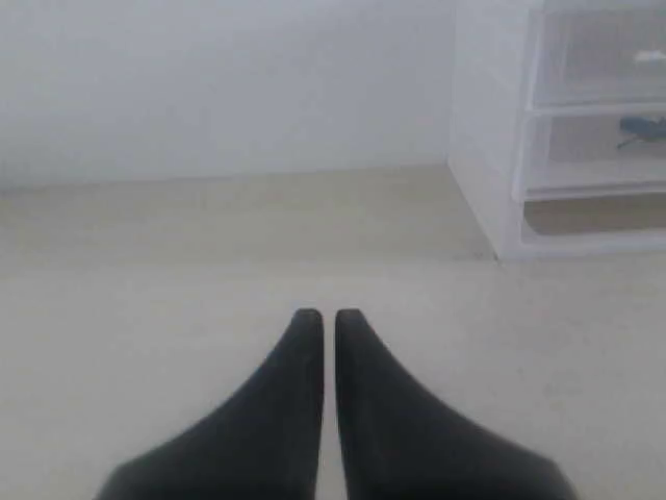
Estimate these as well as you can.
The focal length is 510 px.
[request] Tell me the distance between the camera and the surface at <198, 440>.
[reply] Maybe 0.064 m.
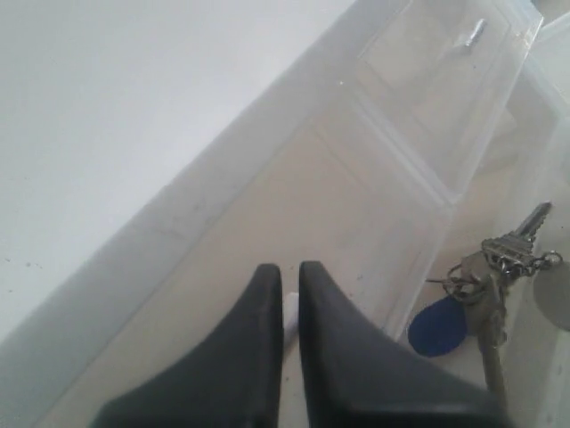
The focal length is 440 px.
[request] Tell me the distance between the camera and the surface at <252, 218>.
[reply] Maybe 0.145 m.
